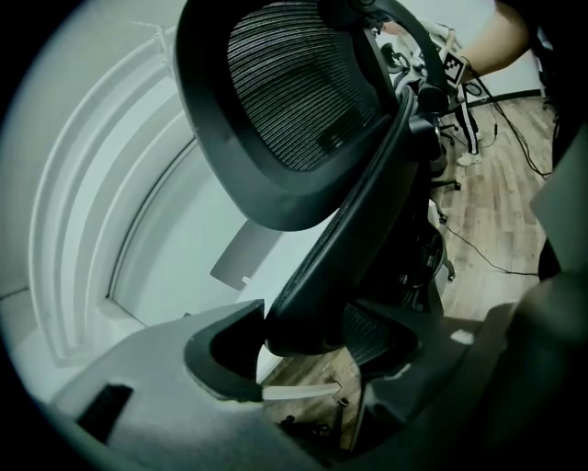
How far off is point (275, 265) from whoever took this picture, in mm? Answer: Estimated at 742 mm.
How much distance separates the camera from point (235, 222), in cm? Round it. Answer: Looks like 105 cm.
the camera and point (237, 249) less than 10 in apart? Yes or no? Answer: no
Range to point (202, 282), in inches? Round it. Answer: That's 39 in.
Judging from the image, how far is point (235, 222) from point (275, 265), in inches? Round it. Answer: Estimated: 22 in.
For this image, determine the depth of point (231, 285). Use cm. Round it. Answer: Roughly 81 cm from the viewpoint.
